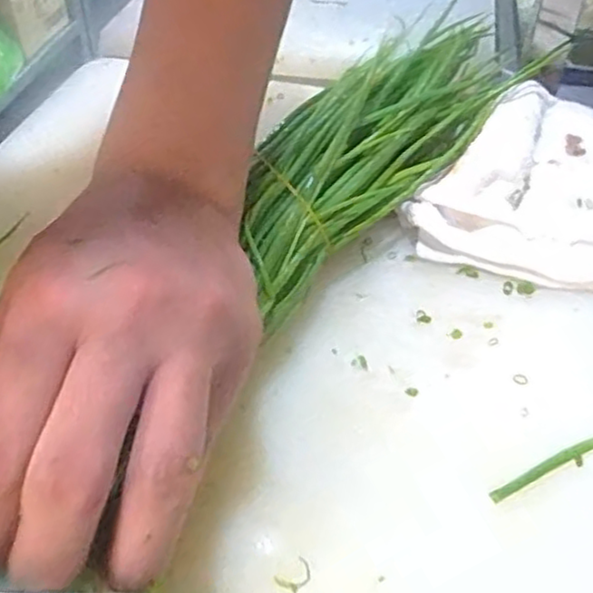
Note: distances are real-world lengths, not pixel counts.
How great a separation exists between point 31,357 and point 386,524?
0.140 m

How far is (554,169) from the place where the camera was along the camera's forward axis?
37.5 cm

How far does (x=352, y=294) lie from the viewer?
1.080ft

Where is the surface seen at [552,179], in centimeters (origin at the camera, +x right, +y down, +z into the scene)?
(13.8, -6.4, 37.1)

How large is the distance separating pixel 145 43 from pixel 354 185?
118 mm

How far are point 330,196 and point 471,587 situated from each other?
0.165m

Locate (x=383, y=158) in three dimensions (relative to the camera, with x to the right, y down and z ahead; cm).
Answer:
(4.4, -7.1, 34.4)

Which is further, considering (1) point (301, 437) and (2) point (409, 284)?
(2) point (409, 284)

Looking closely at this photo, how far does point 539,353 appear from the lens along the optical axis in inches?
12.16

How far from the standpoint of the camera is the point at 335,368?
0.302 meters

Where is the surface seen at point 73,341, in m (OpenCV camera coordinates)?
(-0.061, 0.012, 0.191)

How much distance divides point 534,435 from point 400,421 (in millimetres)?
52

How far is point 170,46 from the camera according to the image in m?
0.277

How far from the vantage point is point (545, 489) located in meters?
0.271

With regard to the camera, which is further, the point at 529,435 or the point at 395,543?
the point at 529,435

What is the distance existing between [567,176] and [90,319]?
28.1cm

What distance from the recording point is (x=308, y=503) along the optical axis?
262 millimetres

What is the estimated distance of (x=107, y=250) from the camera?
0.209 metres

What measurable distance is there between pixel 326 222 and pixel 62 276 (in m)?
0.144

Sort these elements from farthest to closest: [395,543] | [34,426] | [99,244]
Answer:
1. [395,543]
2. [99,244]
3. [34,426]

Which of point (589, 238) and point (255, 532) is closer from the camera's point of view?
point (255, 532)

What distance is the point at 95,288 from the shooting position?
0.650 feet

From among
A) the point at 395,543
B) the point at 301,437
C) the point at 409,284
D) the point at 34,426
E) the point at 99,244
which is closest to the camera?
the point at 34,426
